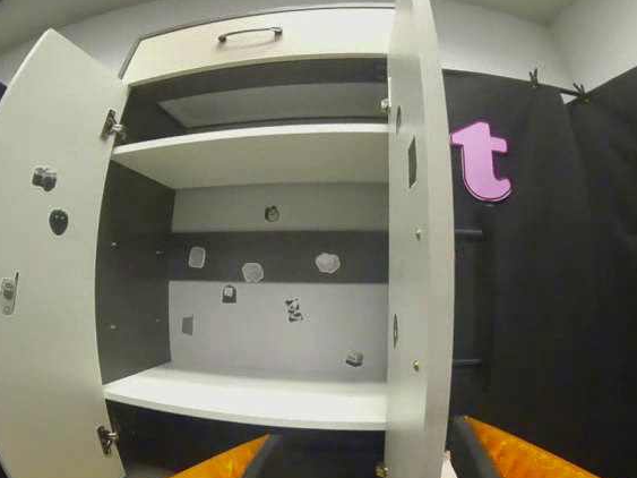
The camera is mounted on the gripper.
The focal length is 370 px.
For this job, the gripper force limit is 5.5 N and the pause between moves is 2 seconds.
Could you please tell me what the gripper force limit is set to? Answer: The gripper force limit is 5.5 N.
Which one is closer to the lens, the surface at (614,190) or the spot at (248,34), in this image? Answer: the spot at (248,34)
What's the 3D distance the surface at (61,296) to the spot at (248,34)? Answer: 55 cm
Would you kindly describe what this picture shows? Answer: An open white cupboard with shelves and small stickers on its doors and back panel, beside a black backdrop, with orange gripper fingers at the bottom edge.
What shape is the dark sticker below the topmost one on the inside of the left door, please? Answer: Roughly oval, like a balloon.
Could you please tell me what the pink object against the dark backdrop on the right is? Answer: It is a pink lowercase letter "t".
